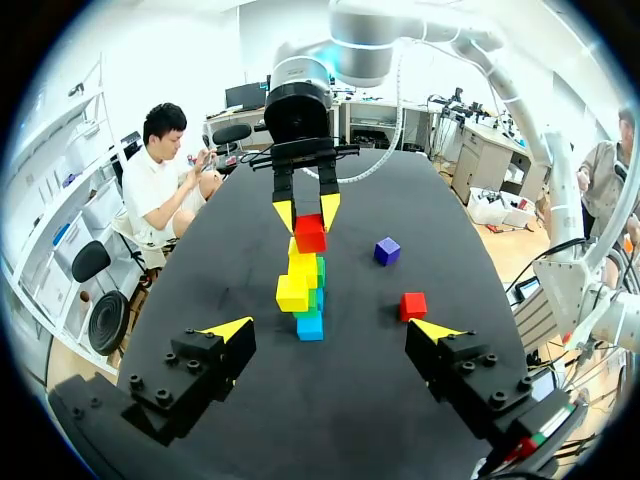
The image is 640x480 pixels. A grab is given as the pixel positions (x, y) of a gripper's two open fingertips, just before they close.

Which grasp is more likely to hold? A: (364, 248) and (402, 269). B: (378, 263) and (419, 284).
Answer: A

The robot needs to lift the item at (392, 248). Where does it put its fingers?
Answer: [[369, 257], [402, 252]]

